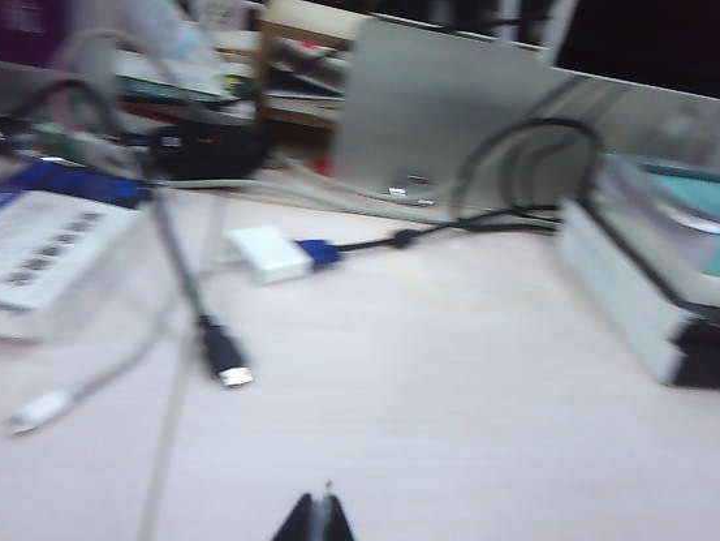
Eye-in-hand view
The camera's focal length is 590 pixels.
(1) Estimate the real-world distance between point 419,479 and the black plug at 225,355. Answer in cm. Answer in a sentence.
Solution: Between point 419,479 and the black plug at 225,355, the distance is 12.5cm.
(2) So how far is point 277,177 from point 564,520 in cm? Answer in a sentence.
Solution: A straight line from point 277,177 to point 564,520 would be 41.2cm long.
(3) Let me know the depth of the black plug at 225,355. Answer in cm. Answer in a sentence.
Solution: The black plug at 225,355 has a depth from the camera of 33.2cm.
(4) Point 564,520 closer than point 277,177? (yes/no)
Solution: yes
